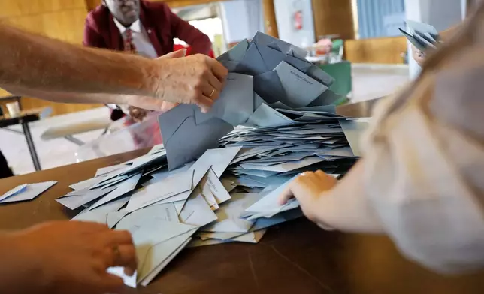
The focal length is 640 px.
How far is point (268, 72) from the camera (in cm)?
112.7
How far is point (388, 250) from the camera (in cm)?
86.1
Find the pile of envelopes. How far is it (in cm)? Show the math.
Pixel: (225, 159)
Edge pixels: (115, 229), (331, 80)
Size in the image = √((331 - 115)² + (229 - 80)²) = 262 px
True size ≈ 45.0 cm
Depth = focal length · true size / size in the image = 640 · 45.0 / 262 = 109.9 cm
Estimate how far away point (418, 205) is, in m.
0.687
